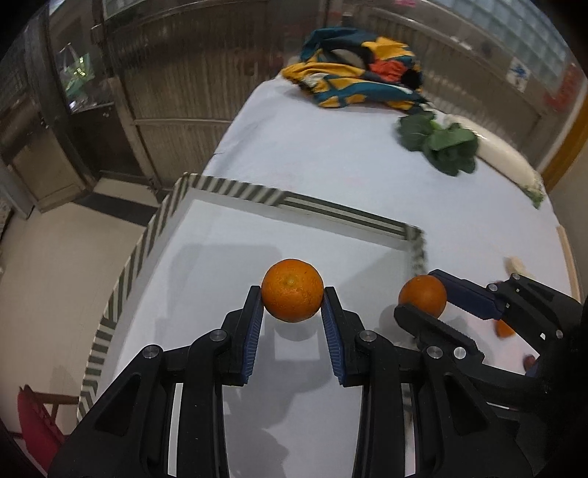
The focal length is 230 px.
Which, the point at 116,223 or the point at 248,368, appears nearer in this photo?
the point at 248,368

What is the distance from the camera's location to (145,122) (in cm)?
70.1

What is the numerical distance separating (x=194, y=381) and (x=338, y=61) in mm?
559

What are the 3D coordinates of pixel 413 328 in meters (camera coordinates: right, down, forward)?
(0.069, 0.050, 0.108)

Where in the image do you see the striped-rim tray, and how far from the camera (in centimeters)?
(228,186), 19.3 centimeters

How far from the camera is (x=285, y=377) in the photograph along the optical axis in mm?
142

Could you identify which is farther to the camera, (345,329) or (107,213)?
(107,213)

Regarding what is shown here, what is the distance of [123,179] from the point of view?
4.105 feet

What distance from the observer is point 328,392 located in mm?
138

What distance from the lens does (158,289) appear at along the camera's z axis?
0.166m

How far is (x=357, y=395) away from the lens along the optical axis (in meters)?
0.137

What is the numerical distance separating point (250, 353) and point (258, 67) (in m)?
0.666

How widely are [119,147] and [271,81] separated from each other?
116.5 cm

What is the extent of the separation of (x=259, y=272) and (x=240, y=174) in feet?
0.398

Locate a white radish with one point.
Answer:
(503,154)

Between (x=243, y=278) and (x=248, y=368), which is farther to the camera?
(x=243, y=278)

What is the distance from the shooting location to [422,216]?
0.758 ft

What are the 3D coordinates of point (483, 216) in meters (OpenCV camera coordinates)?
(0.286, -0.036, 0.246)

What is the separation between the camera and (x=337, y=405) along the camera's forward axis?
132 mm
